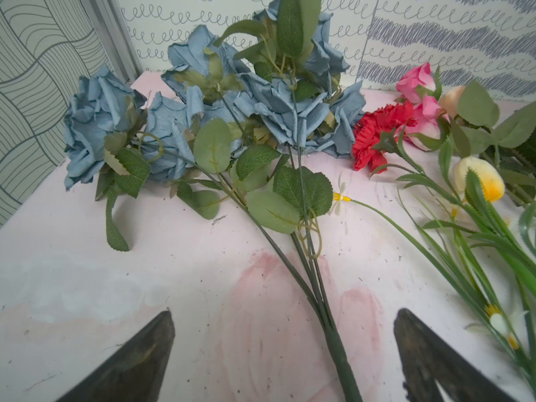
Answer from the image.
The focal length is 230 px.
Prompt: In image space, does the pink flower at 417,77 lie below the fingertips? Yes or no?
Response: No.

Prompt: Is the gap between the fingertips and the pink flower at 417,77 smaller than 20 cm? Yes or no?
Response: No.

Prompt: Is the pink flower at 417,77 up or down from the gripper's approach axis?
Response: Up.

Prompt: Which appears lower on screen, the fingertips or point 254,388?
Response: Point 254,388.

